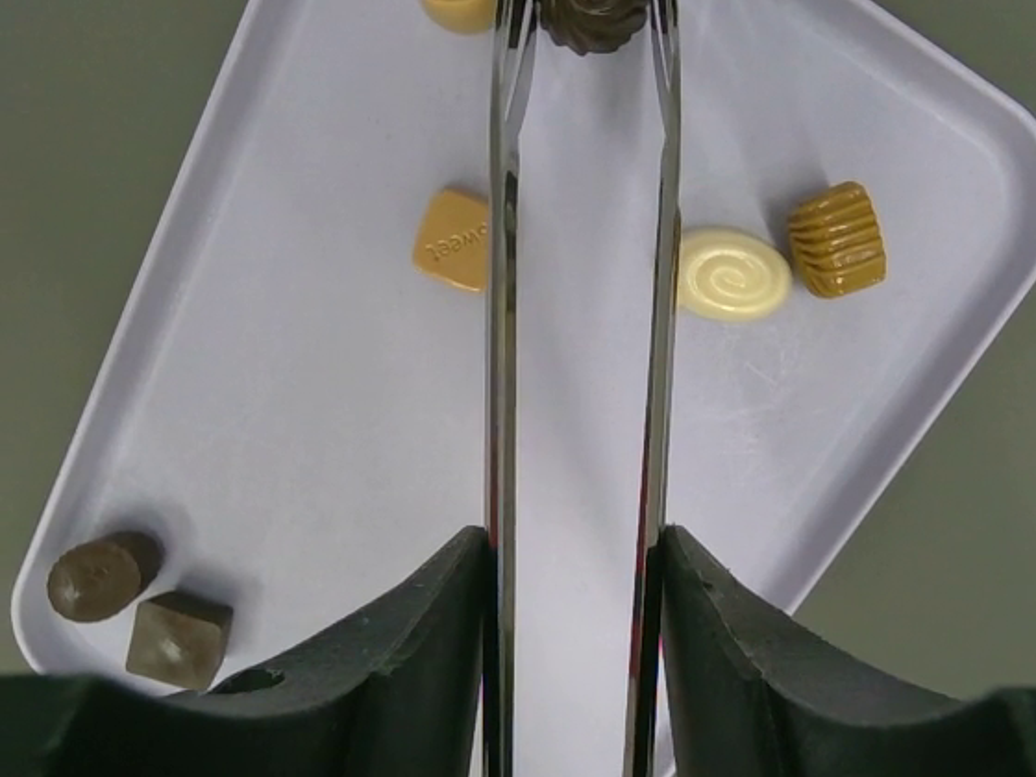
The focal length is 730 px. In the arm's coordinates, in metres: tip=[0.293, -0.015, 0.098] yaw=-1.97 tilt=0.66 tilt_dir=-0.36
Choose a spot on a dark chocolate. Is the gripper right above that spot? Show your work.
Dark chocolate: at (585, 21)
Spot straight below the gripper: (584, 449)
Gap right in the picture ≈ 0.000 m
Gap up in the picture ≈ 0.119 m
Picture right, in the arm's axes = (cos(yaw), sin(yaw)) = (cos(-1.97), sin(-1.97)) = (-0.389, -0.921)
Picture up, in the arm's axes = (-sin(yaw), cos(yaw)) = (0.921, -0.389)
Move = gap right * picture right + gap up * picture up = 0.000 * (-0.389, -0.921) + 0.119 * (0.921, -0.389) = (0.110, -0.046) m
New position = tip + move = (0.293, -0.015) + (0.110, -0.046) = (0.403, -0.061) m
Length of the move = sqrt(0.110^2 + (-0.046)^2) = 0.119 m
Lined up (within 0.02 m)? 0.119 >= 0.02, so no
